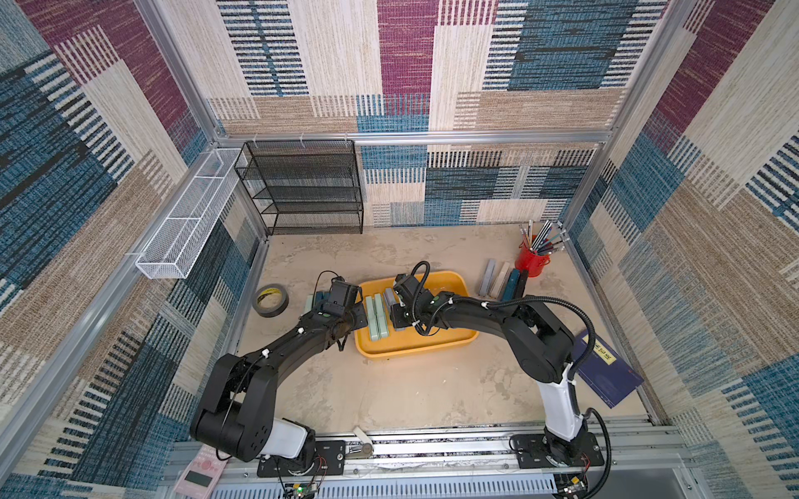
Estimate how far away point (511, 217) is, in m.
1.251
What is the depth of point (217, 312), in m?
0.965
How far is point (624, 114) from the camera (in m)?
0.898
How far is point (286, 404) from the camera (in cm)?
83.5
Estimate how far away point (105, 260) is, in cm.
60.4
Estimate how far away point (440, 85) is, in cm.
85.5
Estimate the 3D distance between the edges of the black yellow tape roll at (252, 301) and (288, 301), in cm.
11.6
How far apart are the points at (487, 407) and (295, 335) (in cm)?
54.3
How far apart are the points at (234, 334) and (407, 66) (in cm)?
94.4
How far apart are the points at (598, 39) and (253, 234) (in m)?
1.225
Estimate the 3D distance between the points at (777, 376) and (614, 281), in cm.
45.7
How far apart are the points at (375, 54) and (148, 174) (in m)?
0.606
